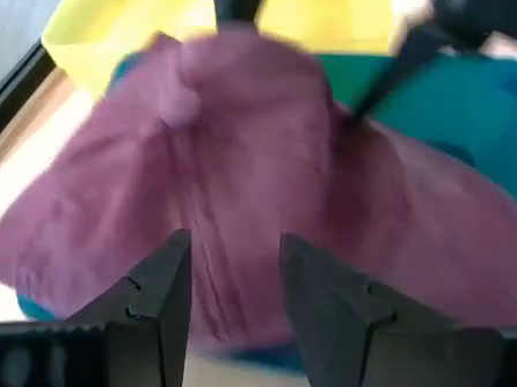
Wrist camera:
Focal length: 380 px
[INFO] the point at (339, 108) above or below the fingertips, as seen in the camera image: above
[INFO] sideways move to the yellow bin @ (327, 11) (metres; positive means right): +0.099
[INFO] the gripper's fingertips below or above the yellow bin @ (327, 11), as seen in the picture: below
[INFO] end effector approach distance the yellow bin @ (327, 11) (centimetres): 27.7
